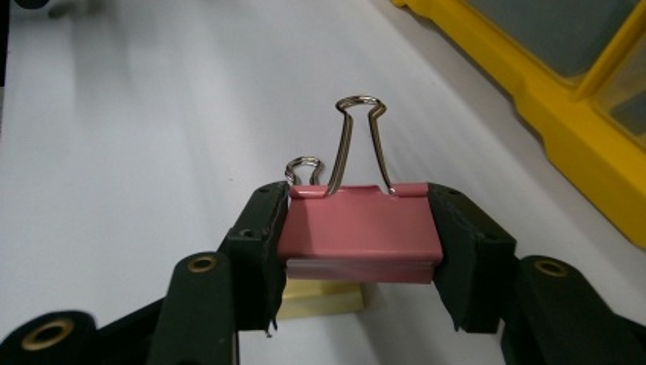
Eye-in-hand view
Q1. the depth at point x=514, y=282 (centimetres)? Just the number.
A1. 6.3

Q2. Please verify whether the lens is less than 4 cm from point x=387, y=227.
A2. no

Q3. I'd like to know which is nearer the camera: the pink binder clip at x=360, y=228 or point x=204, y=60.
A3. pink binder clip at x=360, y=228

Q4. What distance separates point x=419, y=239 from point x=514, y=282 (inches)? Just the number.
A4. 0.8

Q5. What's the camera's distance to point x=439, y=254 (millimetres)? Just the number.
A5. 71

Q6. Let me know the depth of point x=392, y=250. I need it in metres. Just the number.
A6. 0.071

